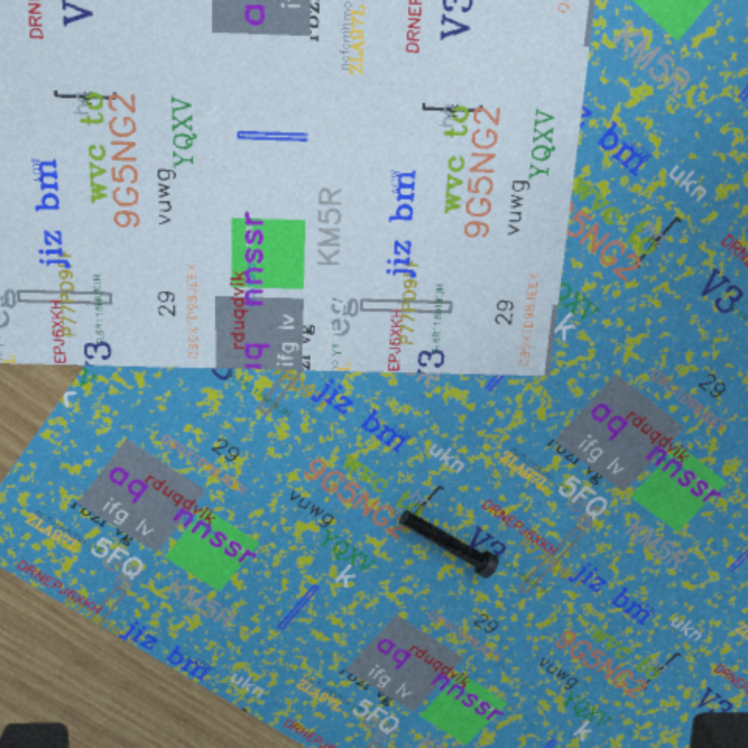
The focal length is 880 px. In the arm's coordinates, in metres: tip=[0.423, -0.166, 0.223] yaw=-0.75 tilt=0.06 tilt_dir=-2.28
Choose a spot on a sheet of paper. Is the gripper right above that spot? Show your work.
Sheet of paper: at (218, 179)
Spot straight below the gripper: (333, 286)
Error right in the image ≈ -0.048 m
Error up in the image ≈ 0.046 m
Image right, in the arm's axes = (cos(yaw), sin(yaw)) = (cos(-0.75), sin(-0.75)) = (0.732, -0.682)
Image up, in the arm's axes = (-sin(yaw), cos(yaw)) = (0.682, 0.732)
Move = error right × image right + error up × image up = -0.048 × (0.732, -0.682) + 0.046 × (0.682, 0.732) = (-0.004, 0.066) m
Target = tip + move = (0.423, -0.166) + (-0.004, 0.066) = (0.419, -0.100) m
Length of the move = √((-0.004)² + 0.066²) = 0.066 m
Lined up (within 0.02 m)? 0.066 ≥ 0.02, so no
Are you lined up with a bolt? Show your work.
Bolt: at (451, 544)
Spot straight below the gripper: (333, 286)
Error right in the image ≈ 0.056 m
Error up in the image ≈ -0.124 m
Image right, in the arm's axes = (cos(yaw), sin(yaw)) = (cos(-0.75), sin(-0.75)) = (0.732, -0.682)
Image up, in the arm's axes = (-sin(yaw), cos(yaw)) = (0.682, 0.732)
Move = error right × image right + error up × image up = 0.056 × (0.732, -0.682) + (-0.124) × (0.682, 0.732) = (-0.044, -0.129) m
Target = tip + move = (0.423, -0.166) + (-0.044, -0.129) = (0.379, -0.295) m
Length of the move = √((-0.044)² + (-0.129)²) = 0.136 m
Lined up (within 0.02 m)? 0.136 ≥ 0.02, so no
